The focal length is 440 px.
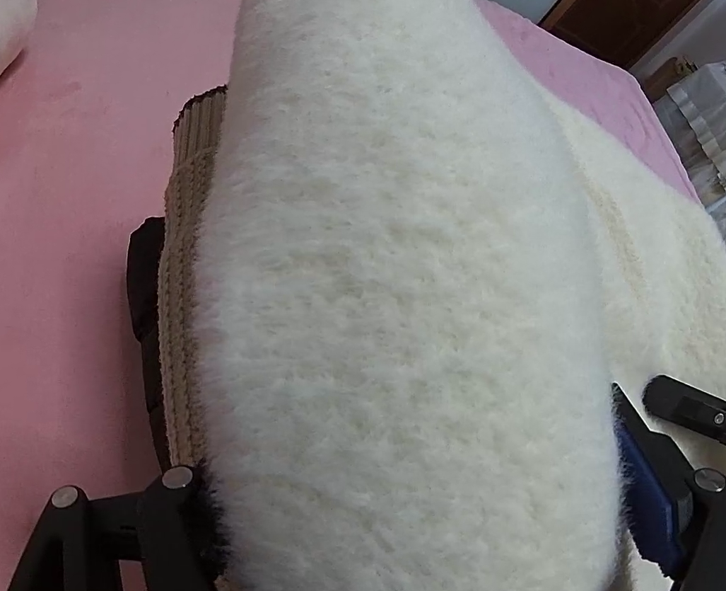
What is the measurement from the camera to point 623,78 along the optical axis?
1.120 metres

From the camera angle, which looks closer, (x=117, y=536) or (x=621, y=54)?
(x=117, y=536)

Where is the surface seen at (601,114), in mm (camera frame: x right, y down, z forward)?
(589, -460, 912)

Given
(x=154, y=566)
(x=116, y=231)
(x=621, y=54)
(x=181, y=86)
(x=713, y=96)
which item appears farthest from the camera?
(x=621, y=54)

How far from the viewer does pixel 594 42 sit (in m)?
2.222

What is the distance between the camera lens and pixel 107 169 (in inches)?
15.43

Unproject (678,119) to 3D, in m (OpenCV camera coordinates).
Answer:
(1.356, -0.777, 1.426)

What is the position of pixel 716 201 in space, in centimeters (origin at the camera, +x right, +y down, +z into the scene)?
(128.7, -34.2, 119.1)

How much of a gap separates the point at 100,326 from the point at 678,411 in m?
0.417

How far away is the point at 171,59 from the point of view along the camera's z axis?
0.493 meters

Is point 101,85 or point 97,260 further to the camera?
point 101,85

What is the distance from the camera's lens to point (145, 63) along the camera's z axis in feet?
1.544

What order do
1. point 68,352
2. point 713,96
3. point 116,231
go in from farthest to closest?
point 713,96, point 116,231, point 68,352

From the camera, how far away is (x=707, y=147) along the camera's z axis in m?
1.262

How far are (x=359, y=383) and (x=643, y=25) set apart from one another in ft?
10.420

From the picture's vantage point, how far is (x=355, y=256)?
0.077 meters

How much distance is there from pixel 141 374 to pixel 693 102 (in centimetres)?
210.0

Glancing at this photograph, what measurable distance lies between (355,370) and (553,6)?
212.8cm

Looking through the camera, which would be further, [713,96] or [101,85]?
[713,96]

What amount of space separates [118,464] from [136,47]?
0.517 metres

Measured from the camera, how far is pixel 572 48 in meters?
1.072

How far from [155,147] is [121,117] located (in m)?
0.068

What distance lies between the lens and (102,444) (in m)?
0.299
